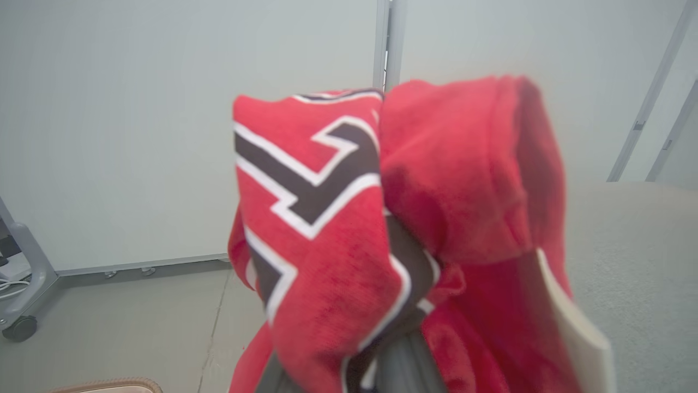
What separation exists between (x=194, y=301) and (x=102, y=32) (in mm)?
659

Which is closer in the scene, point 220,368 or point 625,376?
point 625,376

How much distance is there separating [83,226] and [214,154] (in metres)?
0.393

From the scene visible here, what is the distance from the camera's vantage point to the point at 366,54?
0.674m

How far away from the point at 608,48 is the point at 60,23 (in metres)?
1.423

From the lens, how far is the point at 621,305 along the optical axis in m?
0.255

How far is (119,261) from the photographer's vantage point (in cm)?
75.3

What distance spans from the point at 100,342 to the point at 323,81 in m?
0.822

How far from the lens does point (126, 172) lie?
65.3 cm

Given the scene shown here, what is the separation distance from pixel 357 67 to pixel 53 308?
40.84 inches

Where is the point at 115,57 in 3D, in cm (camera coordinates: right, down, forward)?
(-48.5, -29.1, 54.9)

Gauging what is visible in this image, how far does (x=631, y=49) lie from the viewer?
2.678 ft

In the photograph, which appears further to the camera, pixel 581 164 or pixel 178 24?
pixel 581 164

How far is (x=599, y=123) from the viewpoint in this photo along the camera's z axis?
0.928 m

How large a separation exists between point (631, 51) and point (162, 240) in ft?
5.135

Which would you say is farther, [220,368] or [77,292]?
[77,292]

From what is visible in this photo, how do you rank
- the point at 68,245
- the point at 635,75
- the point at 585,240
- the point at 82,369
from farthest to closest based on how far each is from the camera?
the point at 635,75 > the point at 68,245 > the point at 82,369 > the point at 585,240

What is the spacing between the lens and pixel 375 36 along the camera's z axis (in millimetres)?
664

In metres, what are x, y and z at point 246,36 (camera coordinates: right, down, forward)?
(-0.222, -0.354, 0.594)

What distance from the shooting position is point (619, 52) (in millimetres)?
813

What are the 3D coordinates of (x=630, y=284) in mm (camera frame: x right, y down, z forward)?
(309, 96, 279)

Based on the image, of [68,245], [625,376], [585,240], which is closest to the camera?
[625,376]

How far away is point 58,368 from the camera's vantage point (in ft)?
1.787
